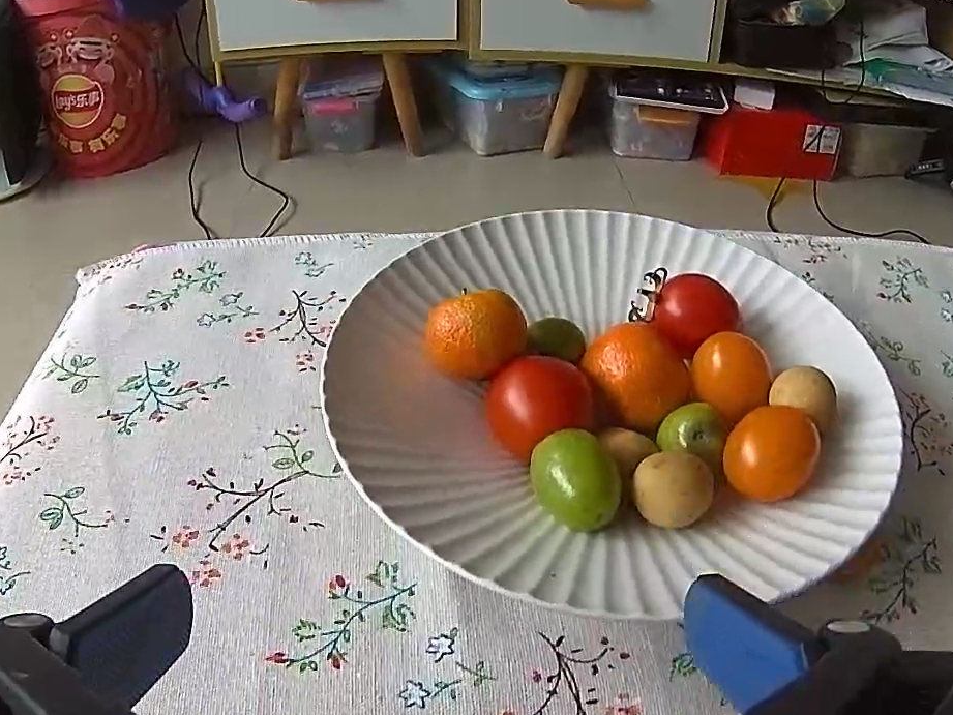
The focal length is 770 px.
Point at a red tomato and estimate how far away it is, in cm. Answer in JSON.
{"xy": [539, 397], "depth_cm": 25.6}
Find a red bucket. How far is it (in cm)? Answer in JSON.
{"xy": [101, 76], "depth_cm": 108.4}
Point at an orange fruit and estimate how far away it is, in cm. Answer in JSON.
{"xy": [630, 365], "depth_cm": 26.5}
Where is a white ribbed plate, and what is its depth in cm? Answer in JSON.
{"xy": [407, 430], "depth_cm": 26.1}
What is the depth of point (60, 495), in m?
0.275
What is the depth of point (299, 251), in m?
0.393
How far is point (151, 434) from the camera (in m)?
0.299
